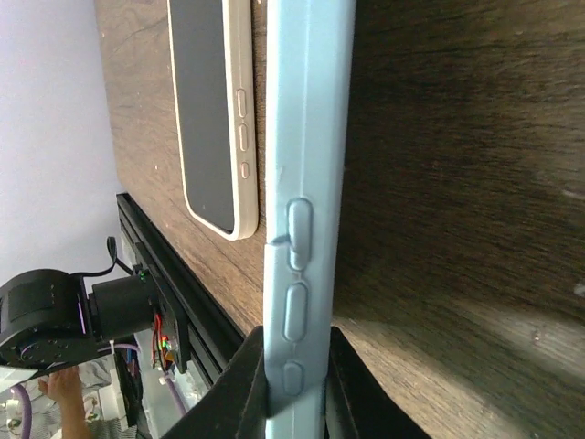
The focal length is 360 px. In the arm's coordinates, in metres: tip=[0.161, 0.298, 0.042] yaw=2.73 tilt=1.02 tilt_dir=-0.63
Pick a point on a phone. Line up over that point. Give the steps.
Phone: at (210, 32)
Where the gripper would land: (379, 317)
Offset right in the picture ~ -0.089 m
Offset up in the picture ~ 0.096 m
Picture right, in the arm's axes = (cos(yaw), sin(yaw)) = (cos(2.73), sin(2.73)) = (-0.916, 0.400)
Picture up, in the arm's axes = (-sin(yaw), cos(yaw)) = (-0.400, -0.916)
Move = offset right * picture right + offset up * picture up = -0.089 * (-0.916, 0.400) + 0.096 * (-0.400, -0.916) = (0.043, -0.124) m
New position = tip + move = (0.161, 0.298) + (0.043, -0.124) = (0.204, 0.174) m
Distance to move = sqrt(0.043**2 + (-0.124)**2) = 0.131 m
Lined up before moving (within 0.02 m)? 0.131 >= 0.02, so no
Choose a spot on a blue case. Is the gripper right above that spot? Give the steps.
Blue case: at (309, 38)
Where the gripper would land: (379, 317)
Offset right in the picture ~ 0.029 m, ignoring height (the point only appears left of the landing spot because of the viewpoint)
Offset up in the picture ~ 0.068 m
Picture right, in the arm's axes = (cos(yaw), sin(yaw)) = (cos(2.73), sin(2.73)) = (-0.916, 0.400)
Picture up, in the arm's axes = (-sin(yaw), cos(yaw)) = (-0.400, -0.916)
Move = offset right * picture right + offset up * picture up = 0.029 * (-0.916, 0.400) + 0.068 * (-0.400, -0.916) = (-0.054, -0.051) m
New position = tip + move = (0.161, 0.298) + (-0.054, -0.051) = (0.107, 0.247) m
Distance to move = sqrt((-0.054)**2 + (-0.051)**2) = 0.074 m
Lined up (within 0.02 m)? 0.074 >= 0.02, so no
